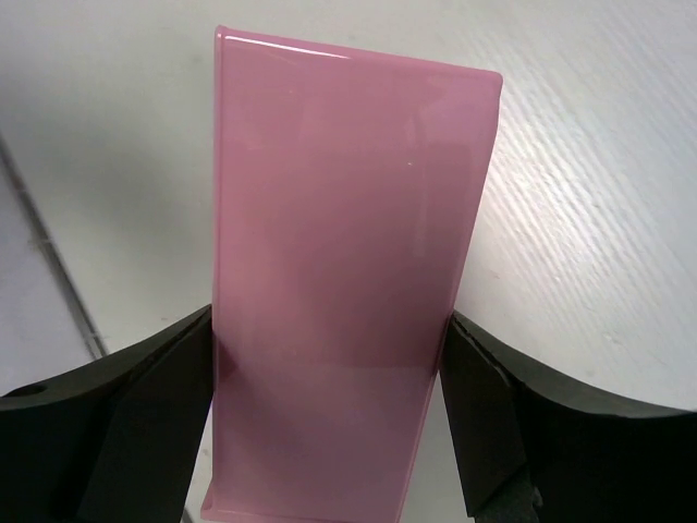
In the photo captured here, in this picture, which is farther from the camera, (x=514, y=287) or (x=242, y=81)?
(x=514, y=287)

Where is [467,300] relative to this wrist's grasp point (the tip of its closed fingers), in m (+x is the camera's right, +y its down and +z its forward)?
(0.081, 0.004, 0.117)

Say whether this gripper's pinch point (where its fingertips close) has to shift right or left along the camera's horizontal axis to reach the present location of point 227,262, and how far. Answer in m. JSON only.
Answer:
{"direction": "left", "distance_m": 0.027}

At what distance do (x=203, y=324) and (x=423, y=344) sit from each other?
2.61 inches

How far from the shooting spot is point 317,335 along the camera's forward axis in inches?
5.03

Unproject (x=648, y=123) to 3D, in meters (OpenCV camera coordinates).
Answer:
(0.165, -0.080, 0.232)

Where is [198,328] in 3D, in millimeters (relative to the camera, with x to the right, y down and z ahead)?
(-43, 17, 121)

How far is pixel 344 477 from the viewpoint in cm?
15.1

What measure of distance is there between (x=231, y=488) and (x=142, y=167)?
27.4 centimetres

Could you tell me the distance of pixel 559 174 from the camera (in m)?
0.25

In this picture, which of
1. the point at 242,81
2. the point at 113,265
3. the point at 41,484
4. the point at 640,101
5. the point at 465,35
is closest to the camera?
the point at 41,484

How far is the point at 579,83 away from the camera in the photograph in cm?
24.2

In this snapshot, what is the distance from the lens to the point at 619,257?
24.0 centimetres

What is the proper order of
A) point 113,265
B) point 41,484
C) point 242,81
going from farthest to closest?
point 113,265 > point 242,81 > point 41,484

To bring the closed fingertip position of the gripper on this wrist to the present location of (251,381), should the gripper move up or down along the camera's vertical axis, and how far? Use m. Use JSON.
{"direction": "down", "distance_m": 0.019}

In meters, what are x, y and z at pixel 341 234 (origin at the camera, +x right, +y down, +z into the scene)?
(-0.002, -0.009, 0.116)

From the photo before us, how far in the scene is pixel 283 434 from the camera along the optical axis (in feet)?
0.47

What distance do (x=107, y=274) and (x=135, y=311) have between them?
42mm

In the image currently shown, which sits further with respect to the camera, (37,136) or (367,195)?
(37,136)

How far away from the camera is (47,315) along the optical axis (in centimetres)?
37.3

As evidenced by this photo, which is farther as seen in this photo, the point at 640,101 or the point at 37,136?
the point at 37,136

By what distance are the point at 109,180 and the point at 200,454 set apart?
234mm

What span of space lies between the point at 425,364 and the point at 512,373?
1.90 inches

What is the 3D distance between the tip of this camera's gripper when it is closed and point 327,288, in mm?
30

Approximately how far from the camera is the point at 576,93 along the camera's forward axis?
0.24 m

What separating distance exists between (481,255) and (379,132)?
0.574 ft

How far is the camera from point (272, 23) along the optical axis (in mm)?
298
